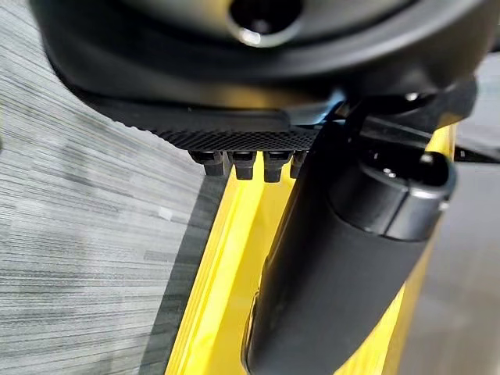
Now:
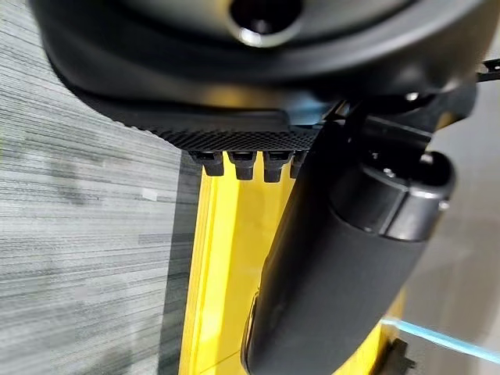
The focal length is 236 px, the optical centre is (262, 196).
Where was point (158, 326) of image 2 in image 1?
[142, 346]
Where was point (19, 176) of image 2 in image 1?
[46, 177]
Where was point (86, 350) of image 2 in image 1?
[67, 361]
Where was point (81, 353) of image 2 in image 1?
[62, 363]
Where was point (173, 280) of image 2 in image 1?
[167, 301]
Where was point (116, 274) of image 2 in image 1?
[115, 287]
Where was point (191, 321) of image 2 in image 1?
[180, 350]
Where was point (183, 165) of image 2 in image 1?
[202, 191]
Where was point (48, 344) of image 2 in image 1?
[33, 348]
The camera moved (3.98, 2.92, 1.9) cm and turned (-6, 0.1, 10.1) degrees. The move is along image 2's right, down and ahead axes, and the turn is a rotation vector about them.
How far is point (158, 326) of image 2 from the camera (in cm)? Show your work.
Match in image 1: (142, 346)
Lens distortion: small
Corrected for the turn = (142, 346) rotated by (6, -0.1, -10.1) degrees = (173, 331)
Parallax in x = 173 − 158 = 15 px
Pixels from centre = 173 − 262 = -89 px
Depth = (focal length × move right − pixels from centre × move ahead) ÷ parallax = (236 × 3.98 − (-89) × 1.9) ÷ 15 = (939.28 − (-169.1)) ÷ 15 = 1108.38 ÷ 15 = 73.9 cm
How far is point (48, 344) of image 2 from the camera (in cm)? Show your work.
Match in image 1: (33, 348)
Lens distortion: too large to triangulate
Estimated depth ≈ 52.6 cm
